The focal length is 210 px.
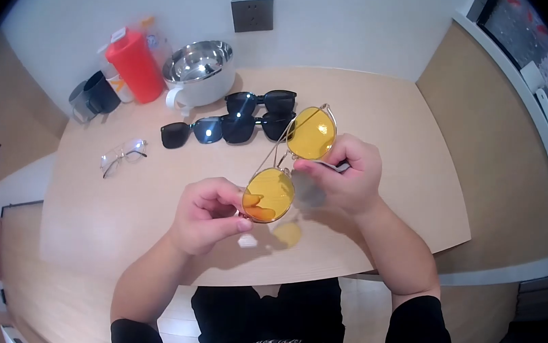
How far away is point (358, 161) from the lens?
210 mm

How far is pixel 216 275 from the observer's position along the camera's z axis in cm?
29.6

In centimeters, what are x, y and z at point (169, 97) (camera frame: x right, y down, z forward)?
(-19.3, -14.3, 34.0)

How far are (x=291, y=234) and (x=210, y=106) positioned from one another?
323 millimetres

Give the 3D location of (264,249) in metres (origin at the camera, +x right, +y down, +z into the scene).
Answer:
(-0.016, 0.125, 0.320)

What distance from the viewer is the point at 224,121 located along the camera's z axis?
16.18 inches

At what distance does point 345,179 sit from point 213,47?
372 mm

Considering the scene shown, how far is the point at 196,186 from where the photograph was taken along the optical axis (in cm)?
21.4

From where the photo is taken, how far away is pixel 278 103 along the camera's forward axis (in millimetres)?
418

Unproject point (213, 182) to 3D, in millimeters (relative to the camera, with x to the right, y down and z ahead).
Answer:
(-63, 11, 210)

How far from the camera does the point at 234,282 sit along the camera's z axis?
0.970 feet

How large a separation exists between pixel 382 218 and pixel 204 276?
285mm

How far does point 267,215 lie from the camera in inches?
8.52

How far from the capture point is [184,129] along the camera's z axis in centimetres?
40.0

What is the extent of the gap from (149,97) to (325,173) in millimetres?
482

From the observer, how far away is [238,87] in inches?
18.03
